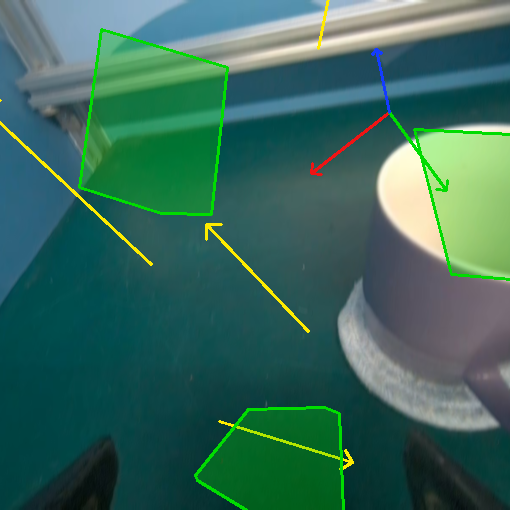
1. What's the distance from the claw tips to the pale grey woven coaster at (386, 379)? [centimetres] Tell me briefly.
Looks like 9.1 centimetres.
